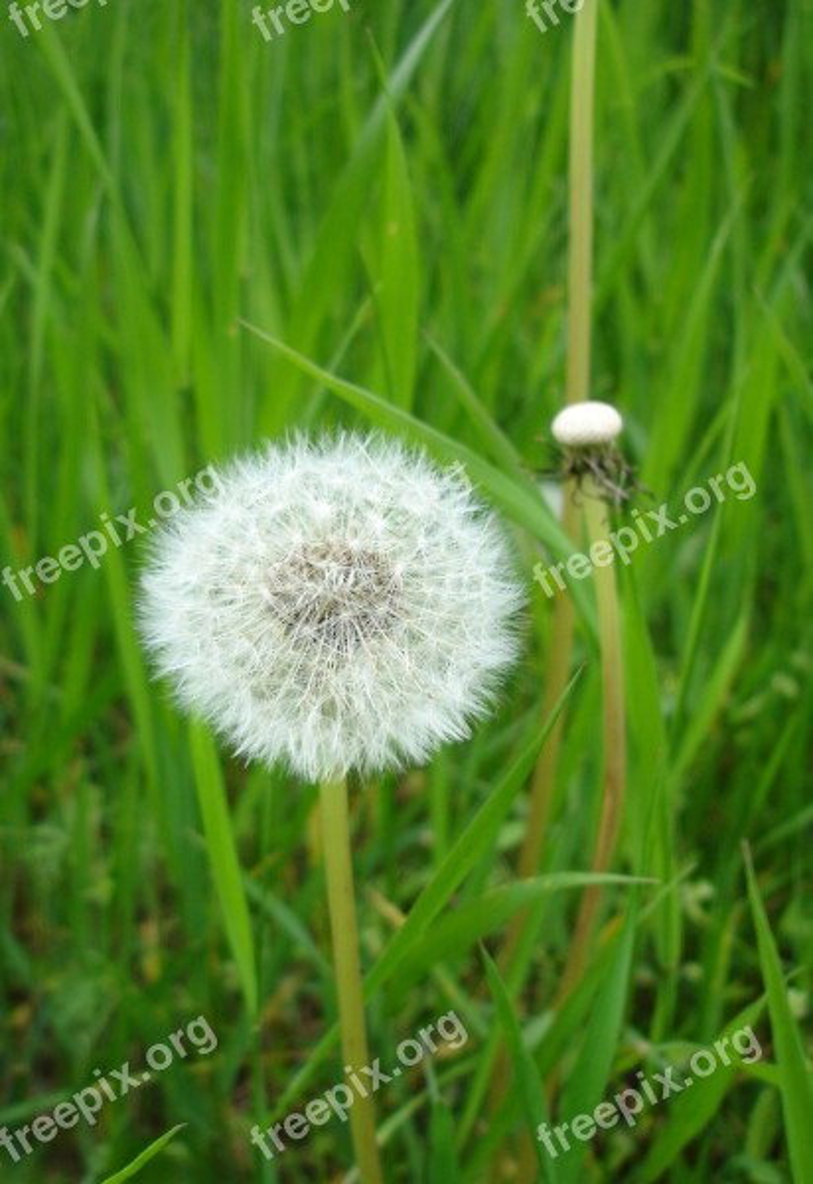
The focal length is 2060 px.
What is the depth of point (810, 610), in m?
0.355
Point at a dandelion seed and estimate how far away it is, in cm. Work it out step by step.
Location: (334, 604)
Opposite edges: (141, 604), (519, 604)
Span in the image = 519 - 141 = 378 px
Real span ≈ 4.5 cm
Depth = focal length × real span / span in the image = 2060 × 4.5 / 378 = 24.5 cm
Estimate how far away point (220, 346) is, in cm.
30.3
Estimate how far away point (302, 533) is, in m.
0.245
